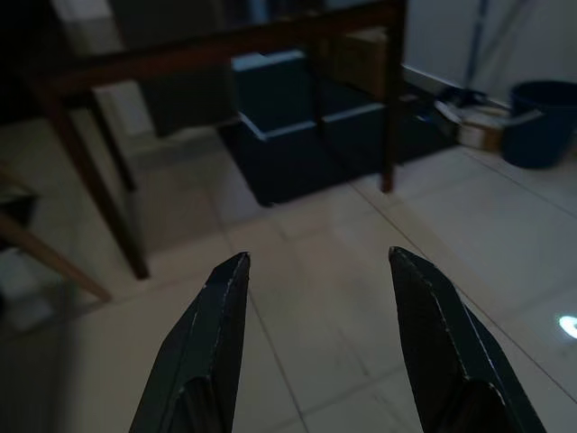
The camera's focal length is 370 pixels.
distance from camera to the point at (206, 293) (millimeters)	85
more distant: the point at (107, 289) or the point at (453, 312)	point at (107, 289)
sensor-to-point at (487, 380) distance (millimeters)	65
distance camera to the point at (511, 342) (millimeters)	859
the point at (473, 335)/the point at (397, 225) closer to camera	point at (473, 335)
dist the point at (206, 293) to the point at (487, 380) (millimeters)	59
